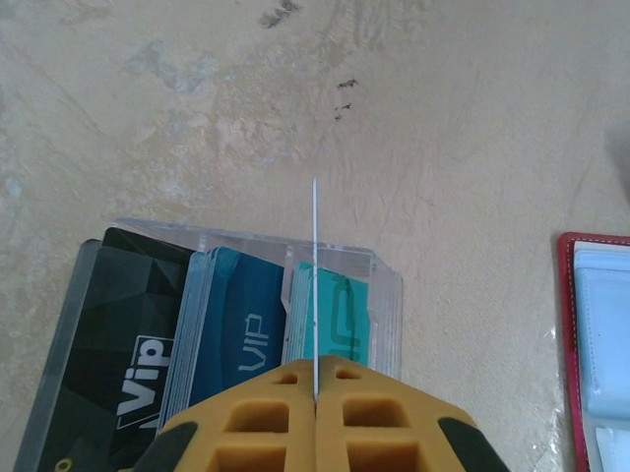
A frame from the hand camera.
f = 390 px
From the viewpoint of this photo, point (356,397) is 7.1 cm away.
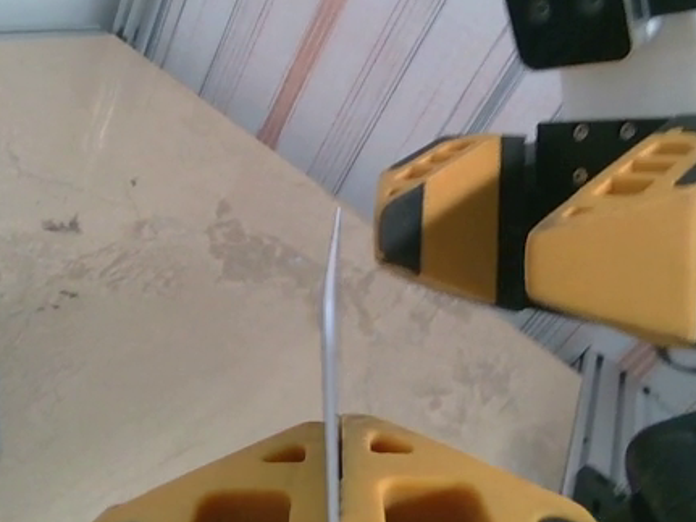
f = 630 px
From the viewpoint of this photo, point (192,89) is 85.1 cm away.
